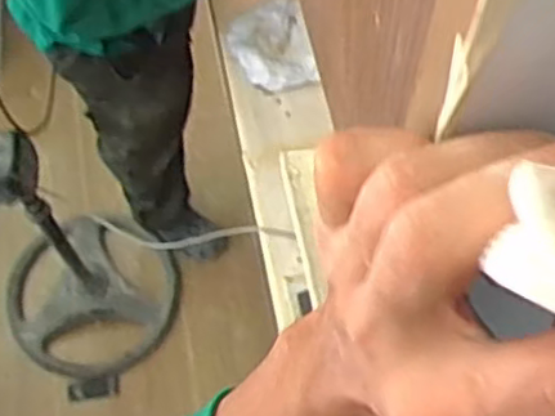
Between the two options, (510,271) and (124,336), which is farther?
(124,336)

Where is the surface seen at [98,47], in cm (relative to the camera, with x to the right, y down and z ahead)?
(-25.8, -23.2, 120.0)

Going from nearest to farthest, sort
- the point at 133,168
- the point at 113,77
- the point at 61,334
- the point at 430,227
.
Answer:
the point at 430,227
the point at 113,77
the point at 133,168
the point at 61,334

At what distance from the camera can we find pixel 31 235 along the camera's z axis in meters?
1.803

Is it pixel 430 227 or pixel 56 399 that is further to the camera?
pixel 56 399

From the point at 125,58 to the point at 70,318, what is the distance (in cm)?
74.7

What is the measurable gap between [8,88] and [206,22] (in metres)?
0.920

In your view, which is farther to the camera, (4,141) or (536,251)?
(4,141)

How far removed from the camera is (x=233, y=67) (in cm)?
134.7

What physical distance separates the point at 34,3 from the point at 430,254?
3.373 ft

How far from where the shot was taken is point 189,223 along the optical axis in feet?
6.628

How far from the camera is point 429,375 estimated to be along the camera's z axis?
20.2cm

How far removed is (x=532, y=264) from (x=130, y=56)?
1.162m

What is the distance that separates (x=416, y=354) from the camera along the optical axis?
0.673ft

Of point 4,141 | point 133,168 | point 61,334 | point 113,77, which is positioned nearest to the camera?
point 4,141

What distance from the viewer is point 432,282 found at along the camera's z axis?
0.177 metres

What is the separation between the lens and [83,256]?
1.817 metres

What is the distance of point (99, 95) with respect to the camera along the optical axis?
1354 millimetres

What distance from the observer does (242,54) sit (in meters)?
1.328

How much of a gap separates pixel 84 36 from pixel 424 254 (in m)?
1.065

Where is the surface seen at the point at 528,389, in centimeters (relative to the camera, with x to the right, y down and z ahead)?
(5.4, 3.9, 18.1)

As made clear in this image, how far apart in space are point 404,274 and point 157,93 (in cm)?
124.0

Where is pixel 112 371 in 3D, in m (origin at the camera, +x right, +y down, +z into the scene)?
(-0.355, 0.352, 1.813)
